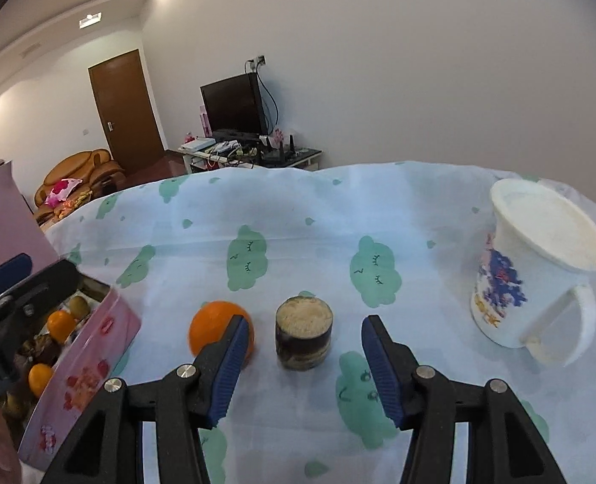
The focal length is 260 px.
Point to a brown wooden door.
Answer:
[127,109]

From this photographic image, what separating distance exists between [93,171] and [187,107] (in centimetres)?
164.6

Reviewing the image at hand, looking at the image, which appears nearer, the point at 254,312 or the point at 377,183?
the point at 254,312

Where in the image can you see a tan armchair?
[77, 173]

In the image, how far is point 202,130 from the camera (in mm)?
2493

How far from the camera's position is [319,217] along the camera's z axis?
0.242m

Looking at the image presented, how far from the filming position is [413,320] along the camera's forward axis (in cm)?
17.5

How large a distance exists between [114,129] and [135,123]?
363mm

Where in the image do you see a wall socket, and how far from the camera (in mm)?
[258,61], 1412 mm

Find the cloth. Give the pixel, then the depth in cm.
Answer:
(300, 224), 24.6 cm

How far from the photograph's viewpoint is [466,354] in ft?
0.468

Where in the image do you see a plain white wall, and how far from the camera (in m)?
(385, 67), 0.921 m

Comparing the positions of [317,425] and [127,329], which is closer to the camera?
[317,425]

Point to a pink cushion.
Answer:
[60, 185]

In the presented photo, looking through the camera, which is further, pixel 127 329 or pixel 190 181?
pixel 190 181

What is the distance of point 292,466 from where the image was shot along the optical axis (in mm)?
106

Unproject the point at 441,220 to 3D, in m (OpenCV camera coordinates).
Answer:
(0.132, -0.021, 0.215)

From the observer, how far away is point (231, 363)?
0.089m

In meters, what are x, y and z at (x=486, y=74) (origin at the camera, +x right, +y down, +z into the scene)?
(0.693, -0.641, 0.626)

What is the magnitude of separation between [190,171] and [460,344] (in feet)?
8.625

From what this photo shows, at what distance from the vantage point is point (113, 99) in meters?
2.821

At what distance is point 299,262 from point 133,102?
445.9 cm

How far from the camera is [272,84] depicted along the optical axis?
4.783 feet
